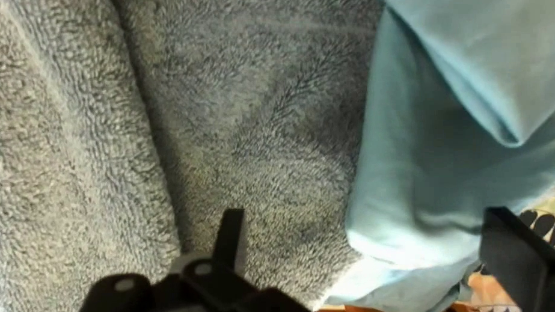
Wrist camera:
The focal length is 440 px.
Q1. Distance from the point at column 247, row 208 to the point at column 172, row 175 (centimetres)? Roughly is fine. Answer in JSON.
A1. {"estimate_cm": 4}

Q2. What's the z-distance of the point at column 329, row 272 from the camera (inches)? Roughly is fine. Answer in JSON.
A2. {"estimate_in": 9}

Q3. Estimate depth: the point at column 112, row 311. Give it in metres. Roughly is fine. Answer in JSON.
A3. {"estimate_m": 0.10}

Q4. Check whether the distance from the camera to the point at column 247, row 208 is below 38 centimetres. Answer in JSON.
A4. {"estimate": true}

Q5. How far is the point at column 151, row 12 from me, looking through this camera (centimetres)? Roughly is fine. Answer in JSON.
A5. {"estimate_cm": 21}

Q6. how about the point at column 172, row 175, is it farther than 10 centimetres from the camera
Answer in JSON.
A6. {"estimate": true}

